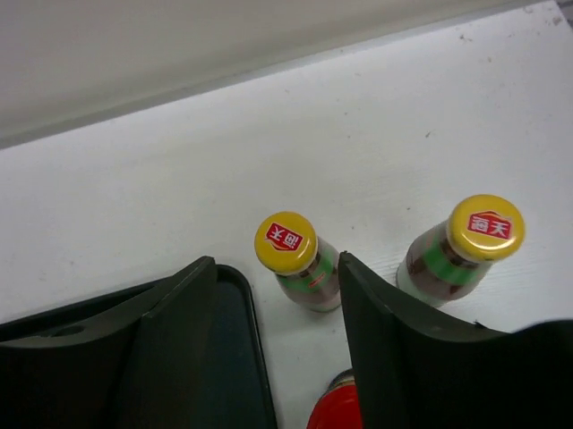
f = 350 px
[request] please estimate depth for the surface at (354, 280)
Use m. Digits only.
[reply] 0.11
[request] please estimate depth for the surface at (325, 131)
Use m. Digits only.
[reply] 0.42
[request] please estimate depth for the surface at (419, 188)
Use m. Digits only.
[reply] 0.37
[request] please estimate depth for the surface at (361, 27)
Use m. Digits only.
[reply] 0.44
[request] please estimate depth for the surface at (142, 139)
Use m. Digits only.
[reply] 0.47
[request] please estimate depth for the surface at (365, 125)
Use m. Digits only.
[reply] 0.41
